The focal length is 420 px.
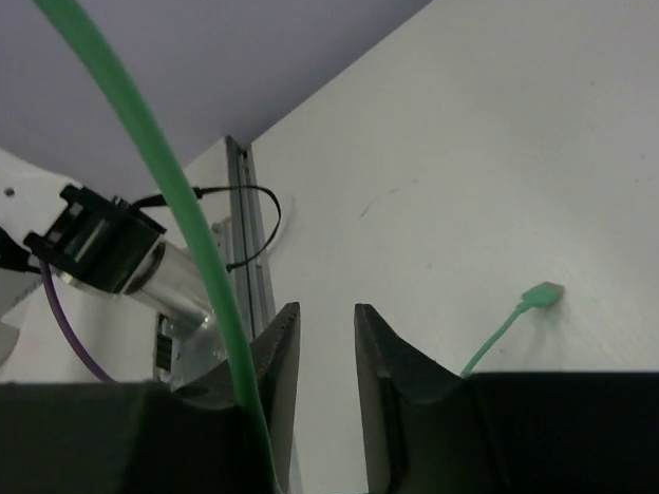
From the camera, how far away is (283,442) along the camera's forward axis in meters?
0.097

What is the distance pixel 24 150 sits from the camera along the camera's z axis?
0.589 meters

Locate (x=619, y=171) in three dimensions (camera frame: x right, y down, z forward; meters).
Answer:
(0.191, -0.050, 0.269)

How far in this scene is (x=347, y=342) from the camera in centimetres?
32.2

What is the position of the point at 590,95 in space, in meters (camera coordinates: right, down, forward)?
(0.200, -0.116, 0.313)

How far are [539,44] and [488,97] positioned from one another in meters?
0.066

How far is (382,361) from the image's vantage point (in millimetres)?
91

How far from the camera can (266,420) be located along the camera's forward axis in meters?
0.073

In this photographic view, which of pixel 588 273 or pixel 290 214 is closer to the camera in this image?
pixel 588 273

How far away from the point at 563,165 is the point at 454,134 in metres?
0.105

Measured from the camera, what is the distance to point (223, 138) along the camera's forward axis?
638 millimetres

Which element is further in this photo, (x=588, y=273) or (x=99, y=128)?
(x=99, y=128)

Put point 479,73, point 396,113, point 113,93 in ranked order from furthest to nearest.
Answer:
point 396,113 → point 479,73 → point 113,93

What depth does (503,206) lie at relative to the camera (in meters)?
0.306

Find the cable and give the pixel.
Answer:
[147, 129]

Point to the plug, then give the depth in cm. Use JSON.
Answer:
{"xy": [543, 296], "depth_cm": 25.2}

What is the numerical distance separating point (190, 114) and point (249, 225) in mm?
235

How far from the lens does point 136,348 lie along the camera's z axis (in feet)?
1.575

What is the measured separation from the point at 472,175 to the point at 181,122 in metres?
0.449
